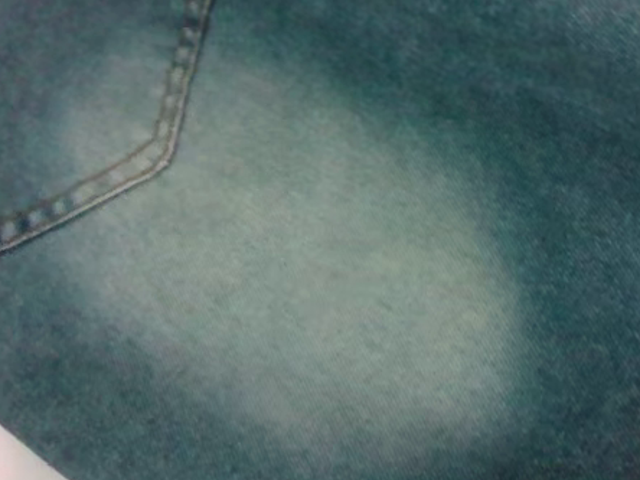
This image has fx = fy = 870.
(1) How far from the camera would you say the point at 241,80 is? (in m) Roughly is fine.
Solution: 0.26 metres.
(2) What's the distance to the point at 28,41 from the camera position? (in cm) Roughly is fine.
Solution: 28 centimetres.
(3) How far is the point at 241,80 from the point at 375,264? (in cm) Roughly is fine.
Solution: 7 centimetres.
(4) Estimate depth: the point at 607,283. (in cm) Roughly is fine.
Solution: 21 centimetres.
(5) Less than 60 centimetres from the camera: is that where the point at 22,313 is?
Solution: Yes.
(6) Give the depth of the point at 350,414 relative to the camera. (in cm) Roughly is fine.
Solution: 22 centimetres.
